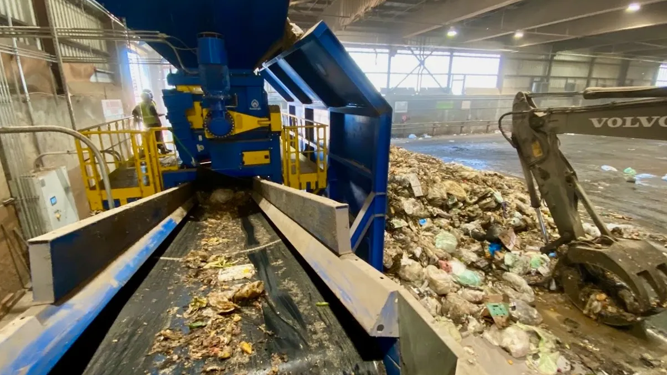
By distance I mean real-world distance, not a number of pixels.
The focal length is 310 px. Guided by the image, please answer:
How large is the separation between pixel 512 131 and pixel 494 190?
2.25 m

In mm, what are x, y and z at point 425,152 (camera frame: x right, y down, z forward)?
(3520, -1317, 11697)

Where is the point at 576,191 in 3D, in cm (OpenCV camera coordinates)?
(284, 5, 358)

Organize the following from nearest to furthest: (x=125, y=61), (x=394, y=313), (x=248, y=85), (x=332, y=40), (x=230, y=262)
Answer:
(x=394, y=313) → (x=230, y=262) → (x=332, y=40) → (x=248, y=85) → (x=125, y=61)

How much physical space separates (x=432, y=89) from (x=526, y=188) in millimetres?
10893

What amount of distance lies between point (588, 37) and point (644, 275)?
16.7 metres

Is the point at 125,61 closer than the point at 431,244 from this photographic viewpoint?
No

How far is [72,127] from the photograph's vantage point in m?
5.81

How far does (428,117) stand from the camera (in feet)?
54.0

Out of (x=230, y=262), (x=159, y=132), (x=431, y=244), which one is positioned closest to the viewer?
(x=230, y=262)

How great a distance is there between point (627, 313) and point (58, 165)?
26.9 ft

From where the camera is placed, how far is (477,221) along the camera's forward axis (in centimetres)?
513

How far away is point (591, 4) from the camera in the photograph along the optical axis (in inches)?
345

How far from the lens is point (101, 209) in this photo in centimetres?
339

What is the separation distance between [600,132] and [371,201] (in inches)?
94.1

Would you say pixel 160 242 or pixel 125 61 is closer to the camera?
pixel 160 242

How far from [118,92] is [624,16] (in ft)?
53.9

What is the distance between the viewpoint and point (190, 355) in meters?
1.29

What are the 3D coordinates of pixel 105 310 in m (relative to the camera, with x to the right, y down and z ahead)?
(-1.14, 0.62, 1.54)

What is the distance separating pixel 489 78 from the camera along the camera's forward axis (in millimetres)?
17693

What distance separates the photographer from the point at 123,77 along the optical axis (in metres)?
9.22

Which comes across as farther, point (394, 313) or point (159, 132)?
point (159, 132)

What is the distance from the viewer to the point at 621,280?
2.92 meters
